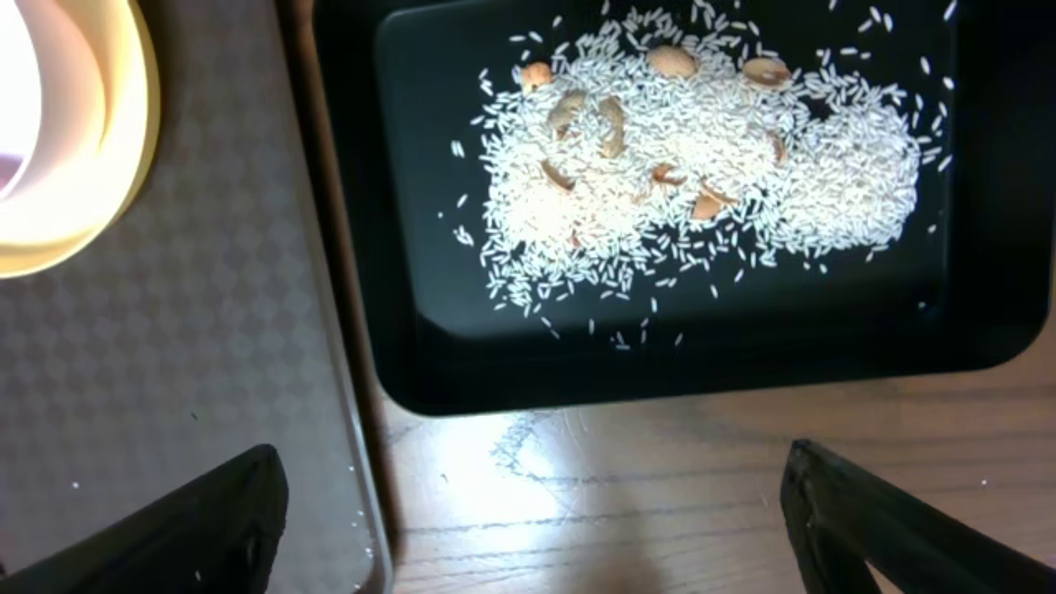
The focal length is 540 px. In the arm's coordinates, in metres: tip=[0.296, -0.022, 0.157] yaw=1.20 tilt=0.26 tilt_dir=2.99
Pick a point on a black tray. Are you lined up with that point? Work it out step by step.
Black tray: at (801, 327)
Spot straight below the gripper: (544, 308)
Offset right in the image ≈ 0.123 m
Offset up in the image ≈ -0.007 m
Image right, in the arm's axes = (cos(yaw), sin(yaw)) = (cos(1.20), sin(1.20)) = (0.362, 0.932)
Image up, in the arm's axes = (-sin(yaw), cos(yaw)) = (-0.932, 0.362)
Move = offset right × image right + offset up × image up = 0.123 × (0.362, 0.932) + (-0.007) × (-0.932, 0.362) = (0.051, 0.112) m
Target = tip + move = (0.296, -0.022) + (0.051, 0.112) = (0.347, 0.090) m
Length of the move = √(0.051² + 0.112²) = 0.123 m
Lined up (within 0.02 m)? 0.123 ≥ 0.02, so no
